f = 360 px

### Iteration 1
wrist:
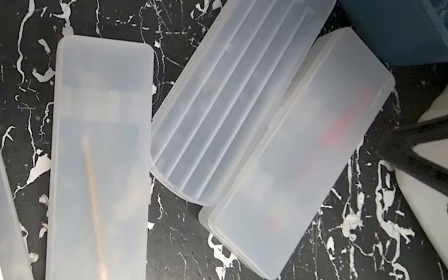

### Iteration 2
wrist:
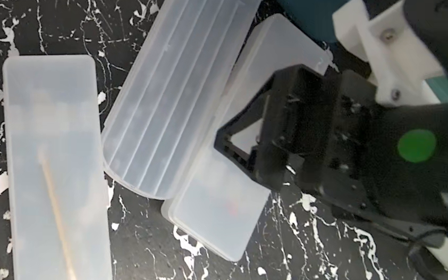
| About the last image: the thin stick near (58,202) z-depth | 23.2 cm |
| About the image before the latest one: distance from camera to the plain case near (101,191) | 23.5 cm |
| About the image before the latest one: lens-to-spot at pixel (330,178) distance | 32.9 cm |
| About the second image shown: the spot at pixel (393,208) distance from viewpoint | 19.5 cm |
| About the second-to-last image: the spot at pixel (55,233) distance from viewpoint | 21.5 cm |
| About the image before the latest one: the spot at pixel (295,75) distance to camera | 33.7 cm |
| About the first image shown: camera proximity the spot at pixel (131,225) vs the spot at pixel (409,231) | The spot at pixel (131,225) |
